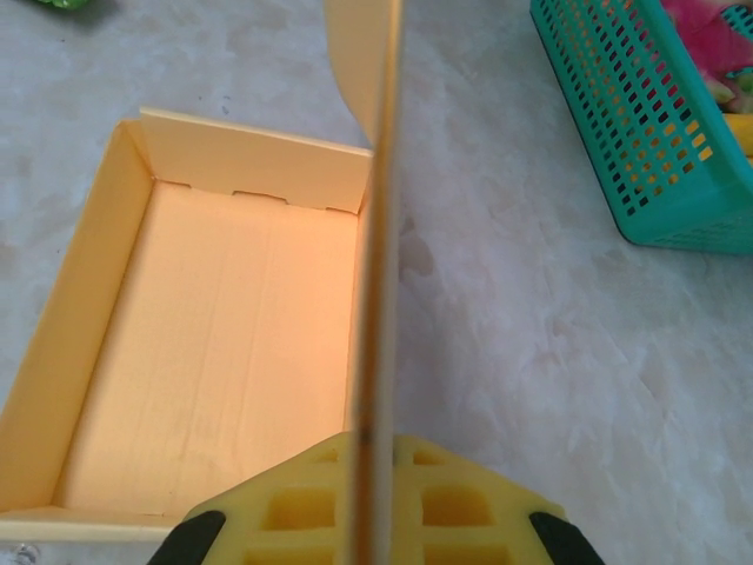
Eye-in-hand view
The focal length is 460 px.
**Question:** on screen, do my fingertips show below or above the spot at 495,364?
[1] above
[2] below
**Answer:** [2]

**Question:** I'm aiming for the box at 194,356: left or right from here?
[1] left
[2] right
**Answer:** [1]

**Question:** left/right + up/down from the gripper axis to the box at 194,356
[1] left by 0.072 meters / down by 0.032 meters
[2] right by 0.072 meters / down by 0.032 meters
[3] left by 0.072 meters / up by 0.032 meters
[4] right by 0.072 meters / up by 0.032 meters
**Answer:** [1]

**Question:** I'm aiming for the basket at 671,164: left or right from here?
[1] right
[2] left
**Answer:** [1]

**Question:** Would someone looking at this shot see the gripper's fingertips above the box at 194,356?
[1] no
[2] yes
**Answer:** [1]

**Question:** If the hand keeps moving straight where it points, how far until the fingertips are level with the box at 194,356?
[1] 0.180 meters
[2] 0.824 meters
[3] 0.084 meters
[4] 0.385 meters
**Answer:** [3]

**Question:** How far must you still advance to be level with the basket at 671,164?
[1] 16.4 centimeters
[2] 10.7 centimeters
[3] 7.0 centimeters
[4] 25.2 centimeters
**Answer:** [4]

